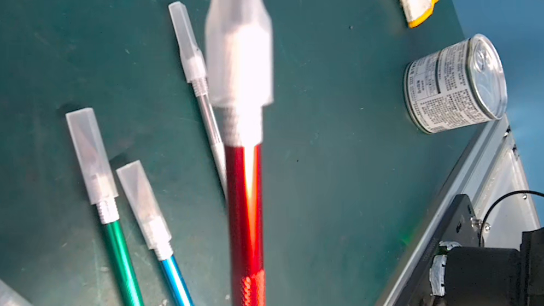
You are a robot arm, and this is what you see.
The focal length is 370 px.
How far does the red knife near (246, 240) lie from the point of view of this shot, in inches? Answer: Approximately 3.0 inches.
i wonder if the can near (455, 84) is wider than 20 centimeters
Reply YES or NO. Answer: NO
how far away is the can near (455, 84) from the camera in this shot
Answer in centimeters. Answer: I'd estimate 32.4 centimeters.
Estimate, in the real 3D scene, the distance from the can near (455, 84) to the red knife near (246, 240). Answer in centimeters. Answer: 31.6 centimeters or so.
